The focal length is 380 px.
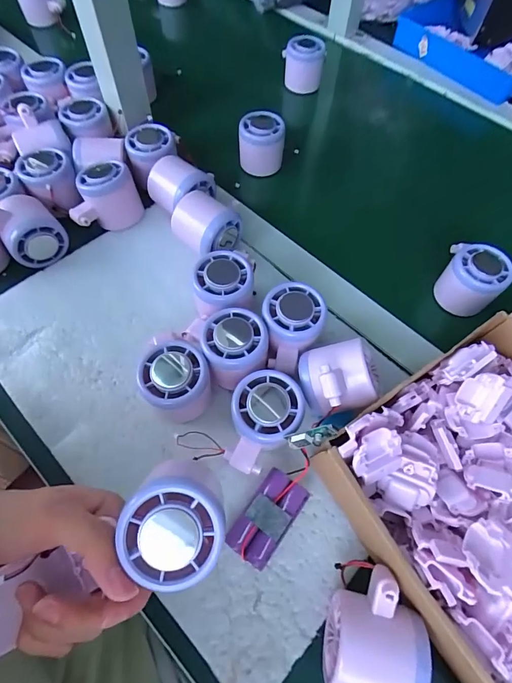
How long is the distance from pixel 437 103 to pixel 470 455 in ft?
2.237

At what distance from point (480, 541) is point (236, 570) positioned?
0.167 meters

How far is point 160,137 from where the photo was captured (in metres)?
0.439

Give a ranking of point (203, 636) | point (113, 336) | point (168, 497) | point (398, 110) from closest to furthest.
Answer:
point (168, 497) < point (203, 636) < point (113, 336) < point (398, 110)

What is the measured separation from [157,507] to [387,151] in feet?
2.877

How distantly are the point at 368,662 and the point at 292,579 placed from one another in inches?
2.68

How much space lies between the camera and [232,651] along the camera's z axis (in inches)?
10.15

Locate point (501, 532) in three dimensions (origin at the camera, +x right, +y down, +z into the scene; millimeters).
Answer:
(150, 116, 230)

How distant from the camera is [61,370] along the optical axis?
0.350 metres

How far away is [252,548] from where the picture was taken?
10.77 inches

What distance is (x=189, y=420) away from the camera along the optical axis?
0.328 meters

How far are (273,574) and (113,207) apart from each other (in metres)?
0.379

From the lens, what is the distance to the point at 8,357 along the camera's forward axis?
1.170 ft

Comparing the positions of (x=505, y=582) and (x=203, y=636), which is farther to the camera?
(x=203, y=636)

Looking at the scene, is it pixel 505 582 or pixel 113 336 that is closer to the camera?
pixel 505 582

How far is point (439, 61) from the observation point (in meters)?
0.612

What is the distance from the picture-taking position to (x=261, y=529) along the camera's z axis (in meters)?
0.277

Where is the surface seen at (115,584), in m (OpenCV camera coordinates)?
(-0.070, 0.121, 0.188)

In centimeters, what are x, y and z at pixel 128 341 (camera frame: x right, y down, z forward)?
(-12.2, 0.0, 36.0)

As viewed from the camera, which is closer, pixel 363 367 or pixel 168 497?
pixel 168 497

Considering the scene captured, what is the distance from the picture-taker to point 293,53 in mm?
537

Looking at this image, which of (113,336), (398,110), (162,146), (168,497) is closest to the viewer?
(168,497)

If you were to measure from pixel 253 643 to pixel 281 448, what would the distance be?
13.4 centimetres
